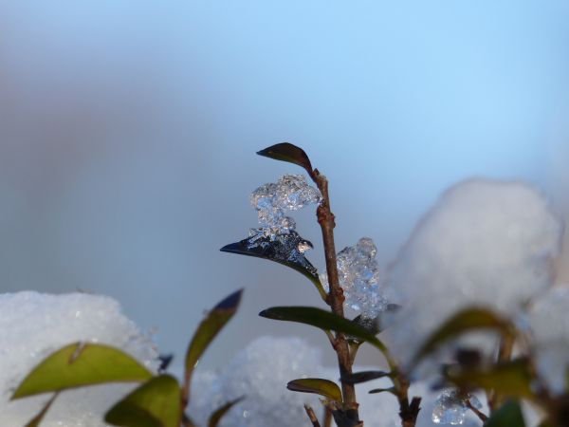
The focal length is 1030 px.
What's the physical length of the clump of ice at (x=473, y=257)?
Judging from the image, the clump of ice at (x=473, y=257) is about 5.4 centimetres long.
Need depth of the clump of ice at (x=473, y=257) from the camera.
The z-distance from the camera to the clump of ice at (x=473, y=257) is 26.6 centimetres.
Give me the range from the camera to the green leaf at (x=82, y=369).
The green leaf at (x=82, y=369) appears at a camera distance of 27.5 centimetres.
